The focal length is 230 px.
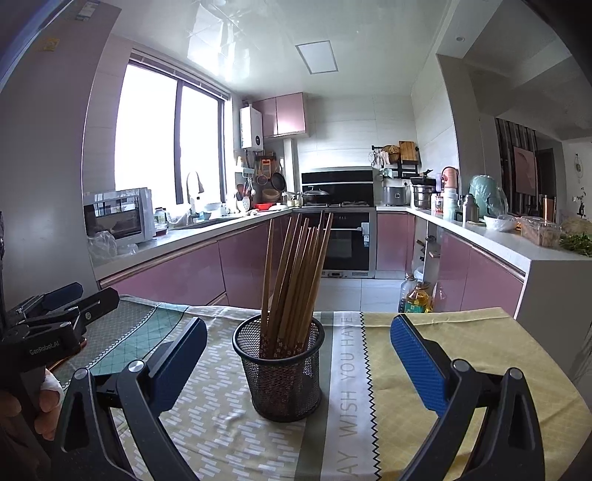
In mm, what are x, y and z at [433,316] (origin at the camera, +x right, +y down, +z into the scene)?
(249, 110, 353)

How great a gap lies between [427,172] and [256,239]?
1645 millimetres

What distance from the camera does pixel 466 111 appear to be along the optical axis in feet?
3.76

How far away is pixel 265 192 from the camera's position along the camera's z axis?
9.207 ft

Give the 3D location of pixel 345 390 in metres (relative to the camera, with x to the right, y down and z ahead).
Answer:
(0.057, 0.162, 0.237)

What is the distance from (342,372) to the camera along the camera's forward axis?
26.9 centimetres

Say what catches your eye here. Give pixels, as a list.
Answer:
- black mesh holder [281, 374]

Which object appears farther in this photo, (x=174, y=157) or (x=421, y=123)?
(x=421, y=123)

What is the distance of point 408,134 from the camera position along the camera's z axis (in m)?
2.35

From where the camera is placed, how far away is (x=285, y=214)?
231.4 centimetres

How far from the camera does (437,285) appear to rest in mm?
1246

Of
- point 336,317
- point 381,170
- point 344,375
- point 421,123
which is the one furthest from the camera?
point 381,170

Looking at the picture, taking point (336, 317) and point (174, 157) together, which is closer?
point (336, 317)

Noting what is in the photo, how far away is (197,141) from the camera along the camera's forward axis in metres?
1.88

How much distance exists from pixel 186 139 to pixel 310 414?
2.22 m

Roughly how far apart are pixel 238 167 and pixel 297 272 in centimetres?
239.0

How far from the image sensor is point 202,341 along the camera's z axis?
10.0 centimetres

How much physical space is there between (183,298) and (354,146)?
8.586 ft
